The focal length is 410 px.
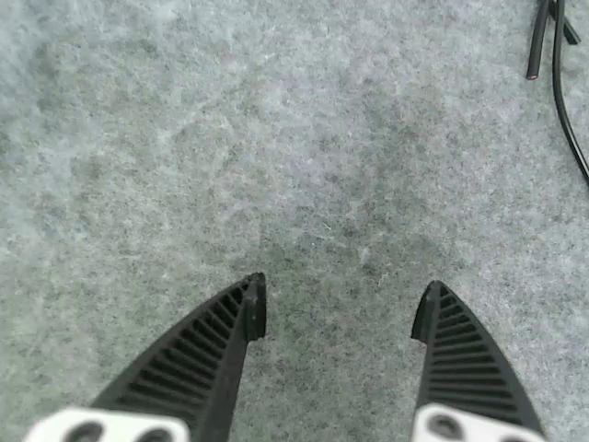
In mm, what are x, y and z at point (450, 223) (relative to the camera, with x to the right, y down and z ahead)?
(62, 1, 174)

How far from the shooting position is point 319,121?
0.564 feet

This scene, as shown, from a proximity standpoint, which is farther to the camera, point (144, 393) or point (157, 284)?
point (157, 284)

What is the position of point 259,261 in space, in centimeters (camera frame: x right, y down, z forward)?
(-1.6, 1.5, 15.3)

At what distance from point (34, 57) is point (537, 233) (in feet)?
0.702

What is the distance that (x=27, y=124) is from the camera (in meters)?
0.147

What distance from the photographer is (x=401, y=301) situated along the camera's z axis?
16.1cm

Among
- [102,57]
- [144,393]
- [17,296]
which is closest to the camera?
[144,393]

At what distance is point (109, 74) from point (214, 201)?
0.206 feet

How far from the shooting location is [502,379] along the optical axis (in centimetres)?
8.6

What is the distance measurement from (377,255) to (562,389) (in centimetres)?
9.3

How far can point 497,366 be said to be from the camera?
9.0 cm

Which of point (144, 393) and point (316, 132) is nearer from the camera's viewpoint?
point (144, 393)

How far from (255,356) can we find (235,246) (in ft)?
0.131

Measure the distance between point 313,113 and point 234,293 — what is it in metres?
0.087

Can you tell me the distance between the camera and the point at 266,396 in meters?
0.143

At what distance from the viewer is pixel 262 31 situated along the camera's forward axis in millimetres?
176

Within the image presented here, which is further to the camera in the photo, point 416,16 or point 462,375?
point 416,16

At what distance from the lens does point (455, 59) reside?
0.194 metres

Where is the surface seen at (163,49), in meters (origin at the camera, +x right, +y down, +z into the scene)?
(-0.055, -0.068, 0.165)

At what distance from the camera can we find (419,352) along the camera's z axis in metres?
0.158

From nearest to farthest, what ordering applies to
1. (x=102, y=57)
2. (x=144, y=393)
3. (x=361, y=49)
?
(x=144, y=393) < (x=102, y=57) < (x=361, y=49)

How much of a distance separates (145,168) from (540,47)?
192mm
